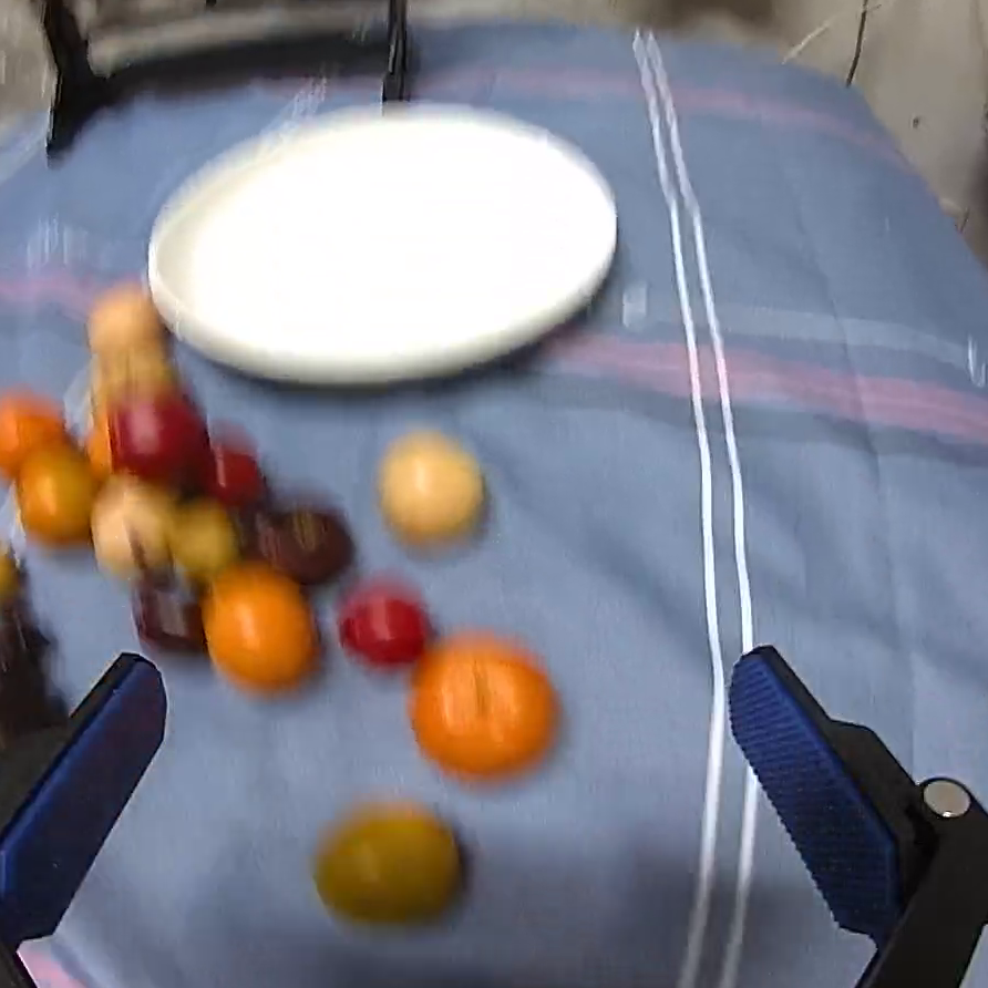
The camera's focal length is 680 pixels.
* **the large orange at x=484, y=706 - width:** 4.4 centimeters.
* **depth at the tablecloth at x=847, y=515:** 24.7 centimeters.
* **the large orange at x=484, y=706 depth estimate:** 18.5 centimeters.
